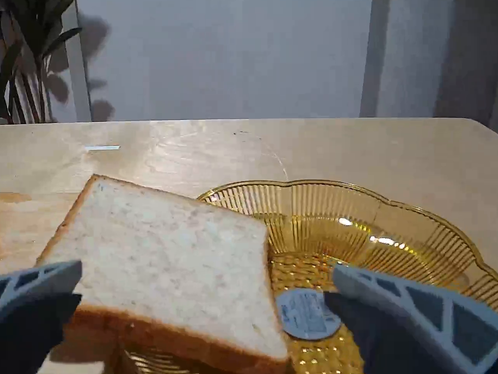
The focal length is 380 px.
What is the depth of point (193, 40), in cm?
175.5
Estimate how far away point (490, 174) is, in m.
0.368
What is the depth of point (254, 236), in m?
0.255
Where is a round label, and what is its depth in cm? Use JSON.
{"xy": [306, 318], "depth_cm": 21.4}
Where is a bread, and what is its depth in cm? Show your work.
Position in the image: (175, 278)
Endpoints: (48, 242), (273, 302)
Apparent span = sqrt((273 - 48)^2 + (302 - 242)^2) = 233 px
Real span ≈ 12.6 cm
Depth = focal length * real span / apparent span = 380 * 12.6 / 233 = 20.5 cm
